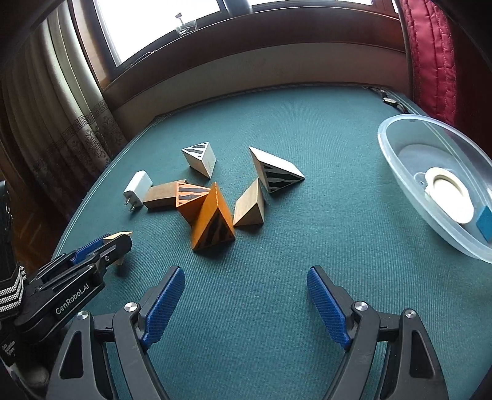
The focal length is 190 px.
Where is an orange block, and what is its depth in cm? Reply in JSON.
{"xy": [190, 196], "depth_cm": 16.7}
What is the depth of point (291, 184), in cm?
18.6
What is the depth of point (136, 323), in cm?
6.3
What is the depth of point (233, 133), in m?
0.292
